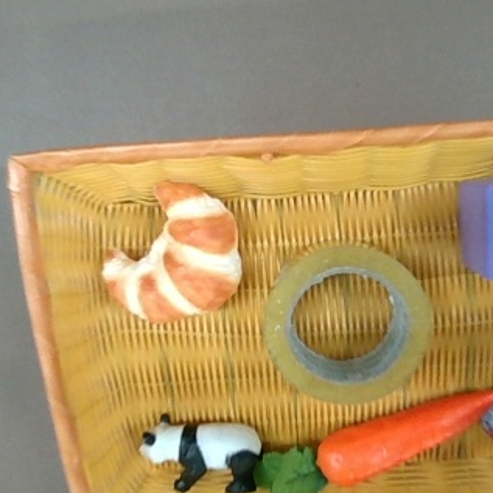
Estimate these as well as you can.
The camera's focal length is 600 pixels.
Q: In this picture, how far from the camera is the croissant at (187, 274)?
A) 108 millimetres
B) 398 millimetres
C) 208 millimetres
D) 764 millimetres
A: B
Q: Do you know how wide the tape at (363, 378) is?
A) 113 millimetres
B) 60 millimetres
C) 214 millimetres
D) 405 millimetres
A: A
Q: What's the distance between the tape at (363, 378) and the croissant at (187, 274)?
A) 276 millimetres
B) 1084 millimetres
C) 140 millimetres
D) 547 millimetres
A: C
